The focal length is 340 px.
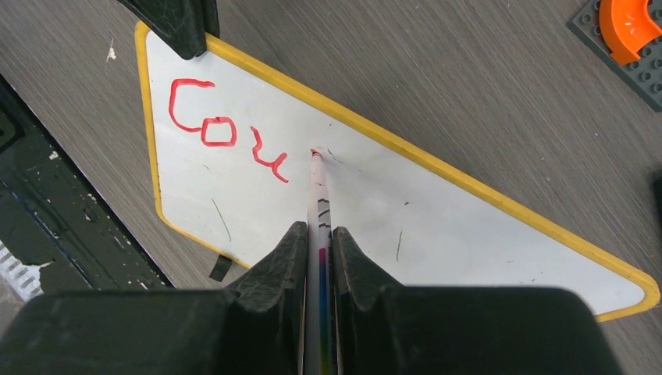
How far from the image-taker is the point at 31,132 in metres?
0.335

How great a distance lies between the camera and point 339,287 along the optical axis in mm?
85

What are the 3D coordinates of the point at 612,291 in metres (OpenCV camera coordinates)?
(0.154, 0.054, 0.179)

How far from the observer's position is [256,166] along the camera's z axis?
0.688 ft

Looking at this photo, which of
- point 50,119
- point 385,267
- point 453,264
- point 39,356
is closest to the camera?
point 39,356

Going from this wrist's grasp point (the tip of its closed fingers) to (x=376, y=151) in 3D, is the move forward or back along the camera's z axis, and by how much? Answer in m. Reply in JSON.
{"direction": "forward", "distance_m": 0.019}

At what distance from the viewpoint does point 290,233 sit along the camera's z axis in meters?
0.132

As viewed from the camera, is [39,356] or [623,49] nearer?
[39,356]

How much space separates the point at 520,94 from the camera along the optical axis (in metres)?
0.331

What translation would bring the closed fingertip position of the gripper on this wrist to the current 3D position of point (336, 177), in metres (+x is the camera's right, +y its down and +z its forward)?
(0.009, -0.026, 0.042)

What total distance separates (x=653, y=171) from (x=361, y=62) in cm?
31.3

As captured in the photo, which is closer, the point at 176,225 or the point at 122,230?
the point at 176,225

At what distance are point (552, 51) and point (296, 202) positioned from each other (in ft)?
0.986

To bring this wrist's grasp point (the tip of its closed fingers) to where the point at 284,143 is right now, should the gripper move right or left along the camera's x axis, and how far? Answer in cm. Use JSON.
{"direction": "left", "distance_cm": 2.0}

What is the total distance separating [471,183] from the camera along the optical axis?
0.164m

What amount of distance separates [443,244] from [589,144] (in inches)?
9.80

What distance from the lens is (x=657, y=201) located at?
1.105ft

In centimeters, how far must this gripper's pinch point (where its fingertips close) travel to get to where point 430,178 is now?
6.3

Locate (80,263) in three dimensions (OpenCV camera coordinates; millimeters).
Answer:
(-255, 74, 345)

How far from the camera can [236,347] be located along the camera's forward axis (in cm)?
4.4

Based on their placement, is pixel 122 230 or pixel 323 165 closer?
pixel 323 165

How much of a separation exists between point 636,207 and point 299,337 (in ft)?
1.325

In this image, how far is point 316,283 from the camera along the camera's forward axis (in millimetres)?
113

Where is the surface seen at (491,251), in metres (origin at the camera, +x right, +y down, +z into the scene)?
(0.093, 0.034, 0.190)

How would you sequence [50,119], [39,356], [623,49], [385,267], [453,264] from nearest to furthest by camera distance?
[39,356], [453,264], [385,267], [623,49], [50,119]

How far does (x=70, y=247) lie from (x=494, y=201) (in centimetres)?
39.3

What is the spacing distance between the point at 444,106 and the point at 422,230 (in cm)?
18.3
